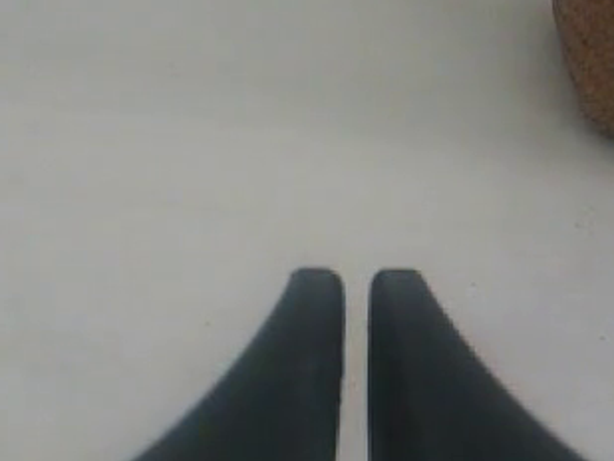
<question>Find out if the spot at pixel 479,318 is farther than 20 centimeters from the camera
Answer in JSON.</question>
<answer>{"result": true}</answer>
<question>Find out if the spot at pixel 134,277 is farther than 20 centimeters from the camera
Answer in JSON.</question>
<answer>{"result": true}</answer>
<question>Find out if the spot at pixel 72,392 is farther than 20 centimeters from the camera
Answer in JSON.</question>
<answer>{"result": true}</answer>
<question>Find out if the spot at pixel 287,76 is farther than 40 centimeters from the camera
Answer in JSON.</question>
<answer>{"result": true}</answer>
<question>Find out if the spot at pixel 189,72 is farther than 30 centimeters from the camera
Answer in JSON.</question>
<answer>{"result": true}</answer>
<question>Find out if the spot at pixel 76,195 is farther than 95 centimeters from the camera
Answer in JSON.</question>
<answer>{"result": false}</answer>
